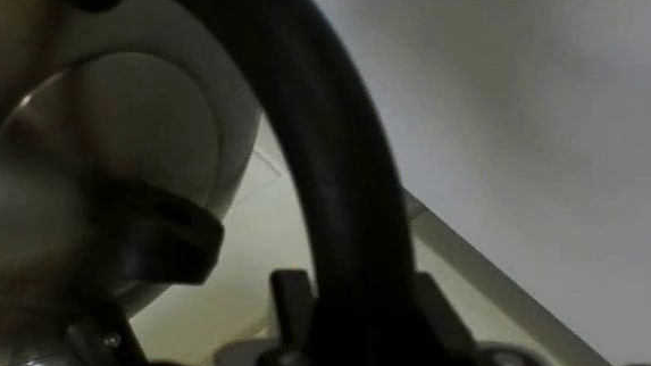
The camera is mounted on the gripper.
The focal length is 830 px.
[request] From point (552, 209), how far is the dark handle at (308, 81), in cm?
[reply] 43.3 cm
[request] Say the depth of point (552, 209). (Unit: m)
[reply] 0.544 m
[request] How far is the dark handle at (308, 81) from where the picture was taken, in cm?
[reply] 13.6 cm
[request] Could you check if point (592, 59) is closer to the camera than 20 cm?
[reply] no
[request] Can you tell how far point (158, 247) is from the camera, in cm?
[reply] 18.4 cm
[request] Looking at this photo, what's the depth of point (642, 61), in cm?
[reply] 44.8 cm
